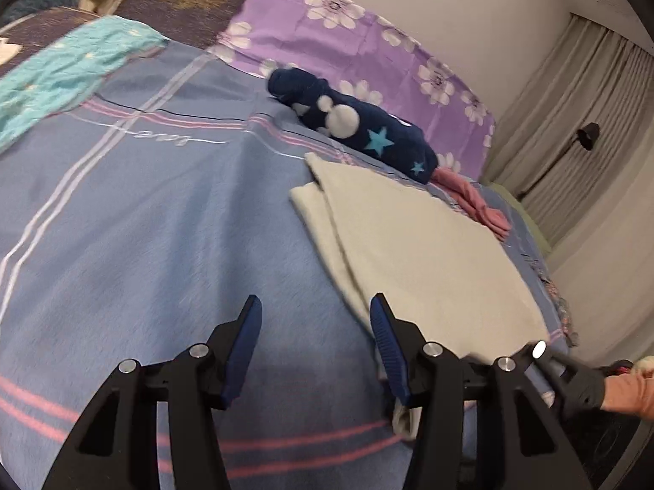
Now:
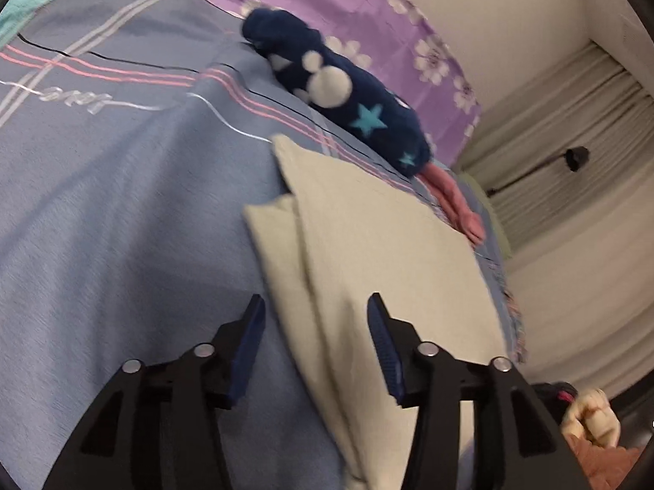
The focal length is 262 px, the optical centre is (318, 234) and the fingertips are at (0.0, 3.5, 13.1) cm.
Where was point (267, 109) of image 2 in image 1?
[298, 140]
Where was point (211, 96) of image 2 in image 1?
[258, 133]
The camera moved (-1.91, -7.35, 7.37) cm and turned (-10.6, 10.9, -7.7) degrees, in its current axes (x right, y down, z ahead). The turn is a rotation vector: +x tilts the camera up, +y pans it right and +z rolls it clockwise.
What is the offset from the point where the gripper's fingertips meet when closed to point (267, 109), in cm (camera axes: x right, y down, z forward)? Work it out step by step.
Match in image 1: (298, 140)
Lens distortion: too large to triangulate
Depth by eye ≈ 21.4 cm
Right of the camera ≈ -4.7 cm
Down from the camera ≈ -11.4 cm
From the fingertips = (right, down, depth) − fingertips = (-4.7, -11.4, 21.4) − (0.0, 3.5, 13.1) = (-4.7, -14.9, 8.3) cm
Would the fingertips close on that exact spot? no
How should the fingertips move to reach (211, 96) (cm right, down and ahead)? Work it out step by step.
Match in image 1: (258, 133)
Lens distortion: too large to triangulate
Depth by eye ≈ 15.5 cm
Right of the camera ≈ -7.6 cm
Down from the camera ≈ -9.8 cm
From the fingertips = (right, down, depth) − fingertips = (-7.6, -9.8, 15.5) − (0.0, 3.5, 13.1) = (-7.6, -13.3, 2.4) cm
Would the fingertips close on that exact spot? no
